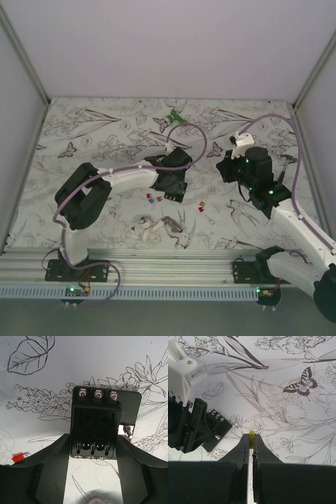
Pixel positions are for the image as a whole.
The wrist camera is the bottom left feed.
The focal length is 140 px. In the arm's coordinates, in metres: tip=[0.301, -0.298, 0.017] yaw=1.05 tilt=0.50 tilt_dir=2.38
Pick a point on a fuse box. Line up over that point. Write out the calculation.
Fuse box: pixel (94, 425)
Spot straight below the gripper: (88, 436)
Offset right in the image ≈ 0.006 m
Offset up in the image ≈ 0.018 m
Image right, in the arm's axes = (cos(yaw), sin(yaw)) = (cos(1.05), sin(1.05)) = (0.498, 0.867)
Image up, in the arm's axes = (-sin(yaw), cos(yaw)) = (-0.867, 0.498)
Move = offset right × image right + offset up × image up = 0.006 × (0.498, 0.867) + 0.018 × (-0.867, 0.498) = (-0.013, 0.014) m
Target = tip + move = (0.301, -0.298) + (-0.013, 0.014) = (0.288, -0.284) m
Distance to move = √((-0.013)² + 0.014²) = 0.019 m
Lined up before the move (within 0.02 m)? 0.019 < 0.02, so yes
